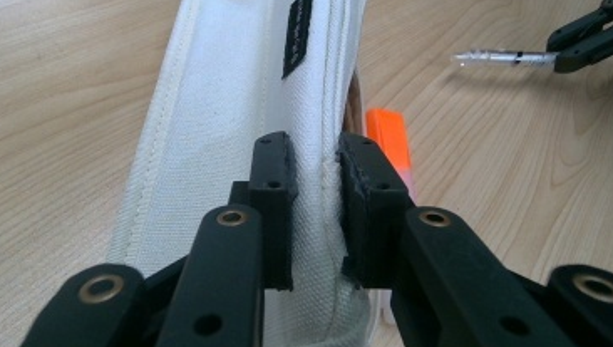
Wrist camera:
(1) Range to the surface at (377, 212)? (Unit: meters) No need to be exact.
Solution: about 0.08 meters
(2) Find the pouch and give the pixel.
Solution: (220, 111)
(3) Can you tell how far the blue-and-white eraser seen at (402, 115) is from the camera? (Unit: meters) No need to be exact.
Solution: not visible
